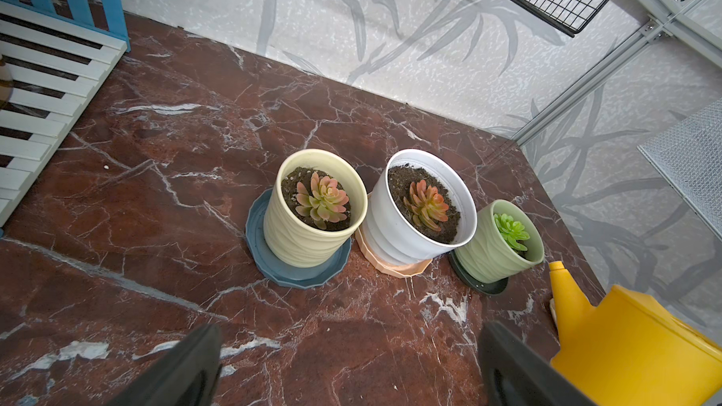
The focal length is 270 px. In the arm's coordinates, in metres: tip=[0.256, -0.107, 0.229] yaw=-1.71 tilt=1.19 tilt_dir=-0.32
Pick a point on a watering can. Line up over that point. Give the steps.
Watering can: pixel (644, 366)
Going straight down, the gripper lands at: (248, 386)
Error right in the image ≈ 0.334 m
Error up in the image ≈ 0.015 m
Image right, in the arm's axes = (cos(yaw), sin(yaw)) = (cos(-1.71), sin(-1.71)) = (-0.139, -0.990)
Image up, in the arm's axes = (-sin(yaw), cos(yaw)) = (0.990, -0.139)
Move = error right × image right + error up × image up = 0.334 × (-0.139, -0.990) + 0.015 × (0.990, -0.139) = (-0.032, -0.333) m
Goal = tip + move = (0.256, -0.107) + (-0.032, -0.333) = (0.224, -0.440) m
Distance to move = √((-0.032)² + (-0.333)²) = 0.335 m
Lined up to begin with (within 0.02 m)? 0.335 ≥ 0.02, so no
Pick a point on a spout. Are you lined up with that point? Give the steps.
Spout: pixel (572, 304)
Going straight down, the gripper lands at: (248, 386)
Error right in the image ≈ 0.345 m
Error up in the image ≈ 0.079 m
Image right, in the arm's axes = (cos(yaw), sin(yaw)) = (cos(-1.71), sin(-1.71)) = (-0.139, -0.990)
Image up, in the arm's axes = (-sin(yaw), cos(yaw)) = (0.990, -0.139)
Move = error right × image right + error up × image up = 0.345 × (-0.139, -0.990) + 0.079 × (0.990, -0.139) = (0.030, -0.353) m
Goal = tip + move = (0.256, -0.107) + (0.030, -0.353) = (0.286, -0.460) m
Distance to move = √(0.030² + (-0.353)²) = 0.354 m
Lined up (within 0.02 m)? 0.354 ≥ 0.02, so no
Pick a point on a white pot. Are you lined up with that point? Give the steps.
White pot: pixel (397, 243)
Going straight down, the gripper lands at: (248, 386)
Error right in the image ≈ 0.129 m
Error up in the image ≈ 0.128 m
Image right, in the arm's axes = (cos(yaw), sin(yaw)) = (cos(-1.71), sin(-1.71)) = (-0.139, -0.990)
Image up, in the arm's axes = (-sin(yaw), cos(yaw)) = (0.990, -0.139)
Move = error right × image right + error up × image up = 0.129 × (-0.139, -0.990) + 0.128 × (0.990, -0.139) = (0.109, -0.146) m
Goal = tip + move = (0.256, -0.107) + (0.109, -0.146) = (0.365, -0.253) m
Distance to move = √(0.109² + (-0.146)²) = 0.182 m
Lined up (within 0.02 m)? 0.182 ≥ 0.02, so no
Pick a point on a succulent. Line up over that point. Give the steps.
Succulent: pixel (426, 205)
Going straight down, the gripper lands at: (248, 386)
Error right in the image ≈ 0.167 m
Error up in the image ≈ 0.178 m
Image right, in the arm's axes = (cos(yaw), sin(yaw)) = (cos(-1.71), sin(-1.71)) = (-0.139, -0.990)
Image up, in the arm's axes = (-sin(yaw), cos(yaw)) = (0.990, -0.139)
Move = error right × image right + error up × image up = 0.167 × (-0.139, -0.990) + 0.178 × (0.990, -0.139) = (0.153, -0.190) m
Goal = tip + move = (0.256, -0.107) + (0.153, -0.190) = (0.409, -0.297) m
Distance to move = √(0.153² + (-0.190)²) = 0.244 m
Lined up to begin with (within 0.02 m)? 0.244 ≥ 0.02, so no
